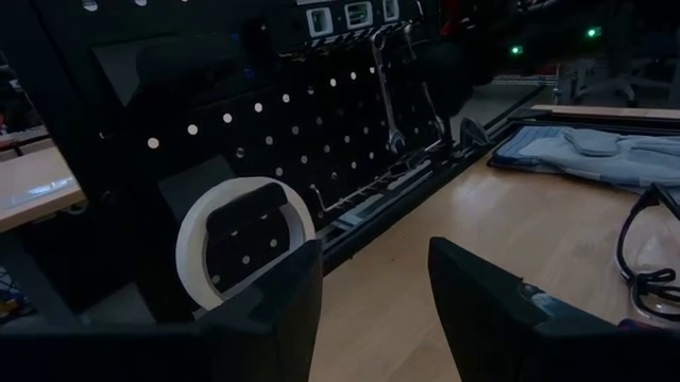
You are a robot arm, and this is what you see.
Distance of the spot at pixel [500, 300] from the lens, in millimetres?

Maybe 66mm.

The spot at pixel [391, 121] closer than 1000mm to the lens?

yep

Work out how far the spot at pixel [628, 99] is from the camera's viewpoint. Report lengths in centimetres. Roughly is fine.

Somewhere near 274cm.

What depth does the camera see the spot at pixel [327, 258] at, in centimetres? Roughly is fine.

I'd estimate 38cm.

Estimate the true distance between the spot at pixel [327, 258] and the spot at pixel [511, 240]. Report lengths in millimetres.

Straight line: 200mm.

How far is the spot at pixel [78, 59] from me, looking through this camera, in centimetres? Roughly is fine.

It's 22cm away.

